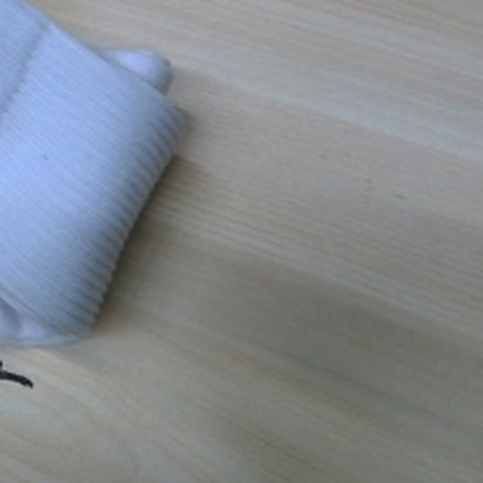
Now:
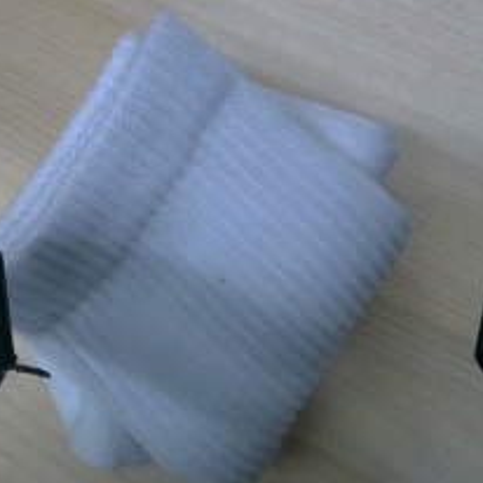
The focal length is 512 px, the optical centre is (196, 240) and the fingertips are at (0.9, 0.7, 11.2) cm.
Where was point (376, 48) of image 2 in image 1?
[172, 22]
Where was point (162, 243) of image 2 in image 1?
[7, 139]
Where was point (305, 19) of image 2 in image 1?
[127, 11]
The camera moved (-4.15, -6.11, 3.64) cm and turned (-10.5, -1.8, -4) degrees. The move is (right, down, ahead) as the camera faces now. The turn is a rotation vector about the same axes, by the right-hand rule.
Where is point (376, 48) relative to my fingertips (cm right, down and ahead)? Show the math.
Match in image 1: (172, 22)
Lens distortion: small
With the camera's turn undone = (172, 22) rotated by (10.5, 1.8, 4) degrees = (207, -100)
Parallax in x = 207 - 376 = -169 px
Pixels from centre = 207 - 196 = 11 px
Depth = (focal length · move right - pixels from centre · move ahead) / parallax = (512 · (-4.15) - 11 · 3.64) / (-169) = (-2124.8 - 40.04) / (-169) = -2164.84 / (-169) = 12.8 cm
Right of the camera = (x - centre x) · depth / focal length = (376 - 196) · 12.8 / 512 = 4.5 cm
Down from the camera = (y - centre y) · depth / focal length = (48 - 240) · 12.8 / 512 = -4.8 cm
From the fingertips = (right, down, depth) - fingertips = (4.5, -4.8, 12.8) - (0.9, 0.7, 11.2) = (3.6, -5.5, 1.6) cm
Is that point where the fingertips would close? no
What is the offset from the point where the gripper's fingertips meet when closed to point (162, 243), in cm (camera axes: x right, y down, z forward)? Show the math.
Match in image 1: (7, 139)
Lens distortion: small
With the camera's turn undone = (7, 139) rotated by (10.5, 1.8, 4) degrees = (26, 25)
Parallax in y = 25 - 243 = -218 px
Pixels from centre = 25 - 240 = -215 px
Depth = (focal length · move down - pixels from centre · move ahead) / parallax = (512 · (-6.11) - (-215) · 3.64) / (-218) = (-3128.32 - (-782.6)) / (-218) = -2345.72 / (-218) = 10.8 cm
Right of the camera = (x - centre x) · depth / focal length = (162 - 196) · 10.8 / 512 = -0.7 cm
Down from the camera = (y - centre y) · depth / focal length = (243 - 240) · 10.8 / 512 = 0.1 cm
From the fingertips = (right, down, depth) - fingertips = (-0.7, 0.1, 10.8) - (0.9, 0.7, 11.2) = (-1.6, -0.6, -0.4) cm
Is that point where the fingertips would close? yes
